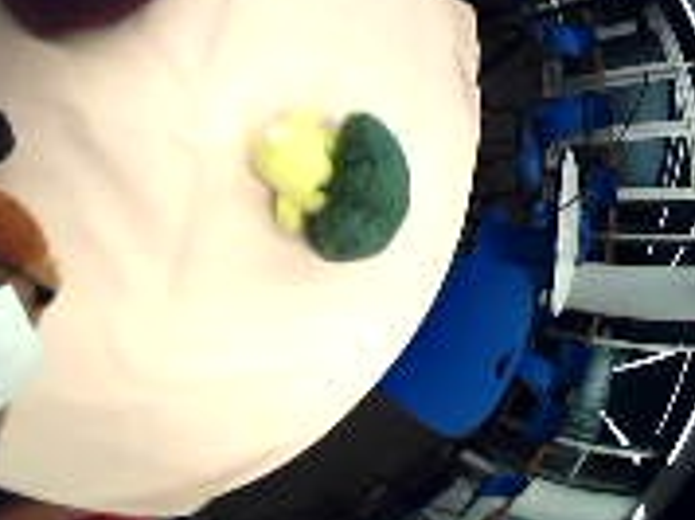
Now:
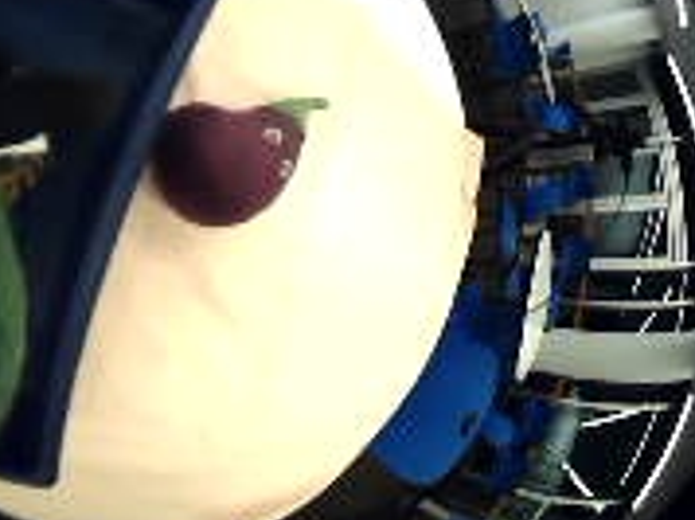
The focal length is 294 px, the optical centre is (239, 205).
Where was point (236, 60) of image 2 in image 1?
out of view
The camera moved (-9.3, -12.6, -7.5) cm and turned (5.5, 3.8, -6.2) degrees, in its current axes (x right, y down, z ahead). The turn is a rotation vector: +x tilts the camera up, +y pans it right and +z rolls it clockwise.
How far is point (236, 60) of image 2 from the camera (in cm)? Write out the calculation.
Same point in image 1: out of view, so can't triangulate
Depth by eye: about 25.7 cm
